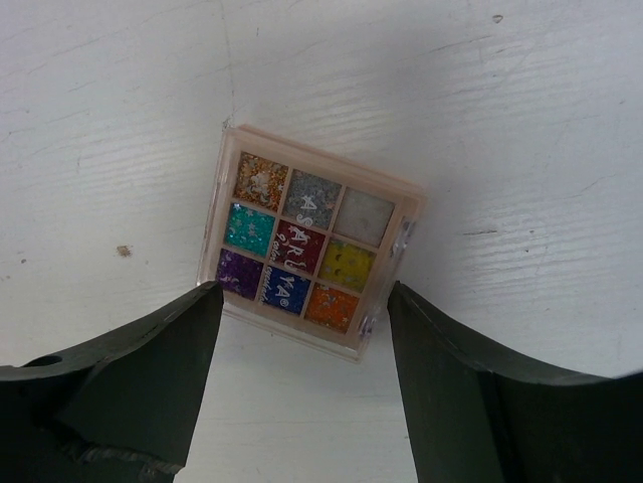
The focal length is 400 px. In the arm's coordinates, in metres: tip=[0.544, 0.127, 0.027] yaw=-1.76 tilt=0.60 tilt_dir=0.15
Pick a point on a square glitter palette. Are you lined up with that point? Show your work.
Square glitter palette: pixel (308, 228)
Spot straight below the gripper: (305, 290)
Offset right in the image ~ 0.002 m
Offset up in the image ~ 0.024 m
Image right, in the arm's axes = (cos(yaw), sin(yaw)) = (cos(-1.76), sin(-1.76)) = (-0.188, -0.982)
Image up, in the arm's axes = (-sin(yaw), cos(yaw)) = (0.982, -0.188)
Move = offset right * image right + offset up * image up = 0.002 * (-0.188, -0.982) + 0.024 * (0.982, -0.188) = (0.023, -0.006) m
New position = tip + move = (0.544, 0.127) + (0.023, -0.006) = (0.567, 0.121) m
Length of the move = sqrt(0.023**2 + (-0.006)**2) = 0.024 m
Lined up (within 0.02 m)? 0.024 >= 0.02, so no
